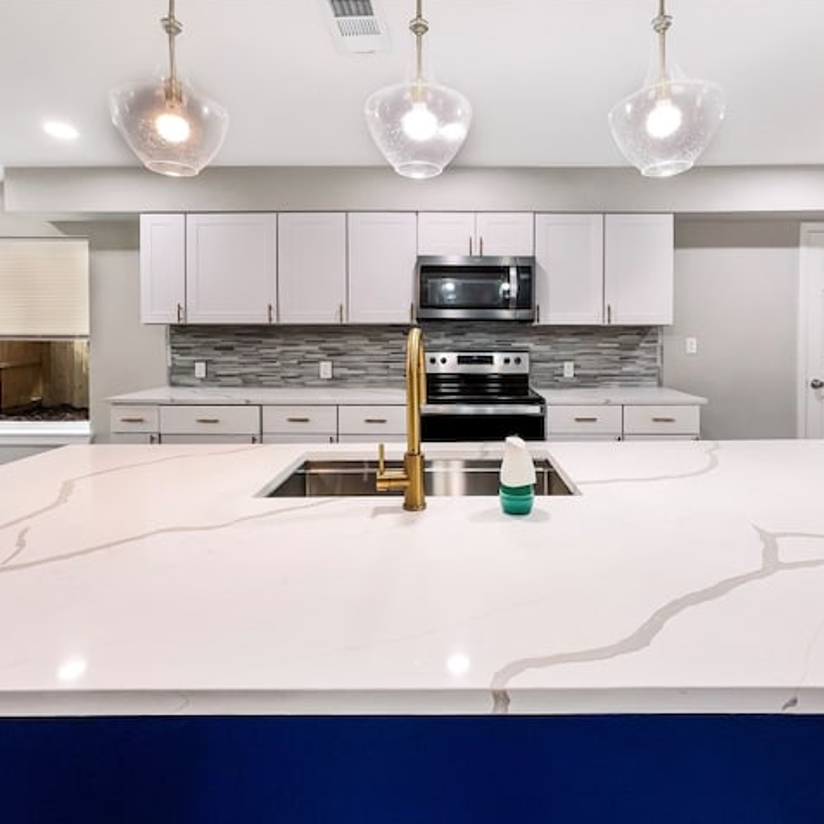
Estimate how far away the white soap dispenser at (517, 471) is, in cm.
118.7
